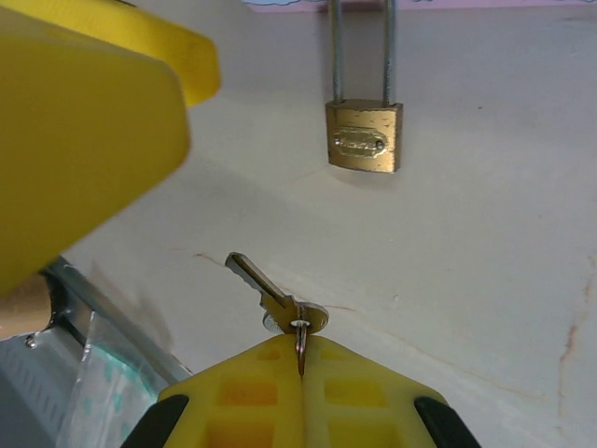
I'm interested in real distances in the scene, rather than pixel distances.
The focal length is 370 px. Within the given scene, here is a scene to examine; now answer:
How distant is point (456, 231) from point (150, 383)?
7.40 inches

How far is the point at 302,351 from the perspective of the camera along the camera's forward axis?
0.081m

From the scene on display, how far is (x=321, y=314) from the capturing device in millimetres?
92

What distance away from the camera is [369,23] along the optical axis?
6.20 inches

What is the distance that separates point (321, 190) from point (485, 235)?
70 mm

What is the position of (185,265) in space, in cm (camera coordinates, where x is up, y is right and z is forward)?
(-2.5, -6.3, 20.9)

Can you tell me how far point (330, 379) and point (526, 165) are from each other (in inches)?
4.28

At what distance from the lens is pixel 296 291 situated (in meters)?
0.174

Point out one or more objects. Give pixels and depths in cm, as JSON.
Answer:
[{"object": "padlock", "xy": [364, 137], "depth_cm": 14.0}, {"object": "key", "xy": [270, 297], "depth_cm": 9.1}]

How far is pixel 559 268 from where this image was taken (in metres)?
0.125

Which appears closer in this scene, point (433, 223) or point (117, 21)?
point (117, 21)

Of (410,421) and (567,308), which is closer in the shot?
(410,421)

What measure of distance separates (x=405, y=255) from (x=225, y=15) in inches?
6.18

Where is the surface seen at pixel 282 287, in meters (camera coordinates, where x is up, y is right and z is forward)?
(-0.031, -0.006, 0.178)

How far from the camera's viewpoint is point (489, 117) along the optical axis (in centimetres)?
13.5

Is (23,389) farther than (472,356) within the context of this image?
Yes

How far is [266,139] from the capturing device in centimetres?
18.3

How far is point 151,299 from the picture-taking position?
222 millimetres
